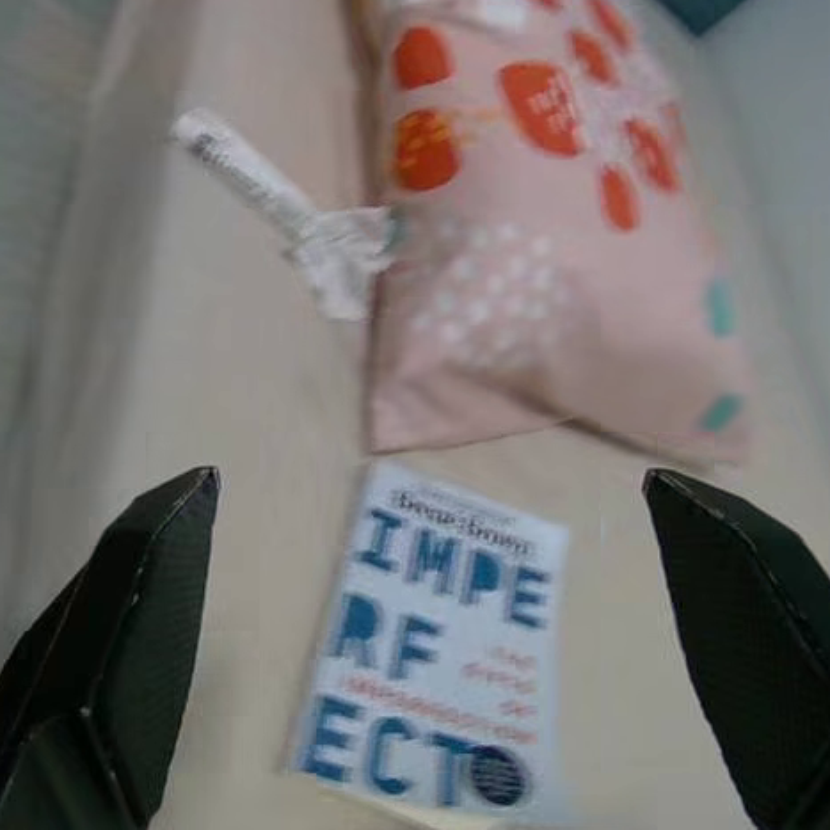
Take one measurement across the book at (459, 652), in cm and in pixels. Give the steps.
Real size ≈ 15.2 cm
Opposite edges: (329, 616), (557, 680)
Size in the image = √((557 − 329)² + (680 − 616)²) = 237 px
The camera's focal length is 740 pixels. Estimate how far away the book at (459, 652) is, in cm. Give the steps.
Depth = focal length × real size / size in the image = 740 × 15.2 / 237 = 47.5 cm
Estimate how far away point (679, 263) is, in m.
0.61
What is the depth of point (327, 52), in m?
0.66
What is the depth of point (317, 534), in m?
0.46
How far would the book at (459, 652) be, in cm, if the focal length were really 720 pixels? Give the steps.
Depth = focal length × real size / size in the image = 720 × 15.2 / 237 = 46.2 cm
